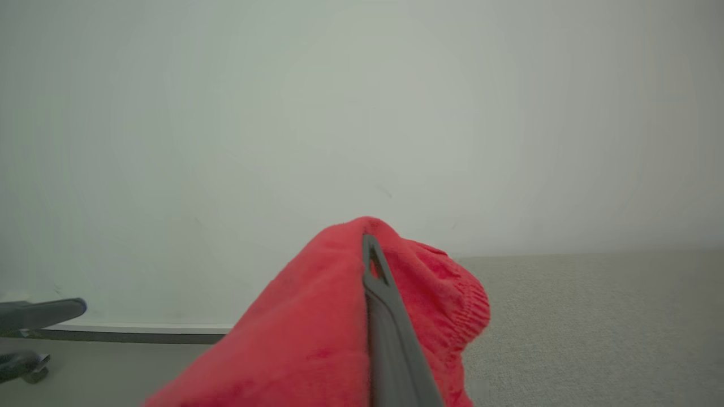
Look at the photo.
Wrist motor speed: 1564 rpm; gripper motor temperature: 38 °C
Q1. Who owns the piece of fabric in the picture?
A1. The photo can't tell me who owns it.

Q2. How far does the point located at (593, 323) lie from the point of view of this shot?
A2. 30.8cm

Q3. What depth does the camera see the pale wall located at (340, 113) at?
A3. 51.8cm

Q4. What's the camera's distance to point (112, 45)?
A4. 48.9cm

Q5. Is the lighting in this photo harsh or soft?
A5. The lighting looks soft and rather dim, with no harsh shadows.

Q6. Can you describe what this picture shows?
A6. A grey gripper finger is up against a piece of red fabric with a gathered edge, in front of a plain pale wall and a grey surface, with other dark grey parts at the left edge.

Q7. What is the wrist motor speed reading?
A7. 1564 rpm

